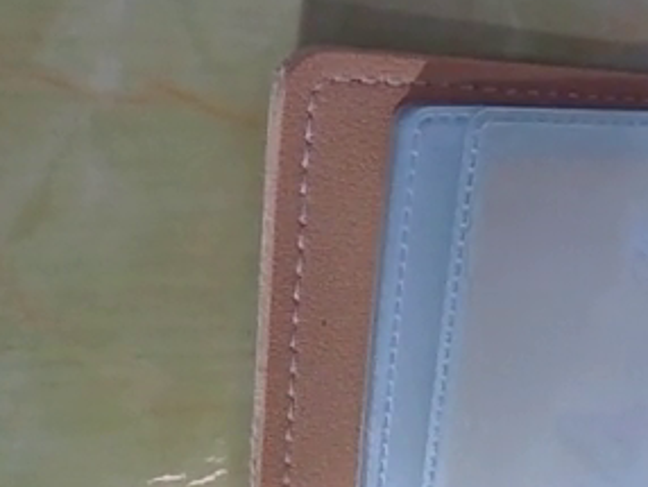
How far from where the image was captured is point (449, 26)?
10.4 cm

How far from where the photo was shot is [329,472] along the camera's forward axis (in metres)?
0.108

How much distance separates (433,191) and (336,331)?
0.020 meters

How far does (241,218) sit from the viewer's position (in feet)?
0.333

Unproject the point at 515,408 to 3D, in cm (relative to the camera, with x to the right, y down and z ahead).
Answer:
(2.4, 2.1, 11.1)

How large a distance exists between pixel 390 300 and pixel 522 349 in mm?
20

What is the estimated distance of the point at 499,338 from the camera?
107 mm

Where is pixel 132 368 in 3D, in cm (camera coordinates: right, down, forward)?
(-2.1, 1.4, 10.2)

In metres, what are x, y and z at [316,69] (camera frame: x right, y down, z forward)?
(0.000, -0.018, 0.094)

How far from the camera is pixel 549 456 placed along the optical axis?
0.379 feet

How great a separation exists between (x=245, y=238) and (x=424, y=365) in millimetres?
25

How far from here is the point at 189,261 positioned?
0.330 feet

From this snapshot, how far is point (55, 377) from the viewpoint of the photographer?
0.324 ft

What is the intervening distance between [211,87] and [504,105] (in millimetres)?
32

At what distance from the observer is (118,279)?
98 mm

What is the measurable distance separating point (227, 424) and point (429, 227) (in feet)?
0.112

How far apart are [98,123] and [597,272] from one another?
0.060 metres

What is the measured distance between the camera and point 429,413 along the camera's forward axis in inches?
4.23
